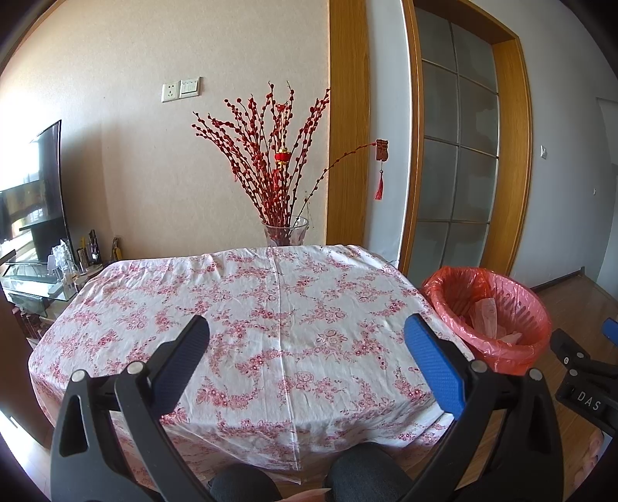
The spot at pixel (x=493, y=161) — depth (inches)? Reply in plain English. Answer: Looks like 48.2 inches.
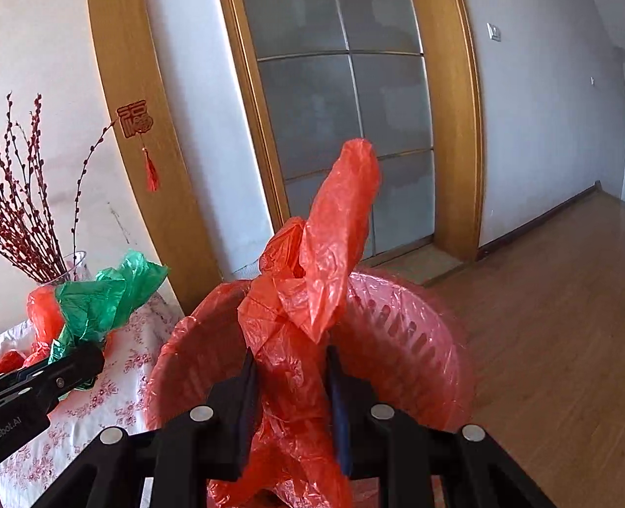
The spot at pixel (x=48, y=187) — depth (inches)? Reply in plain English. Answer: Looks like 23.4 inches.
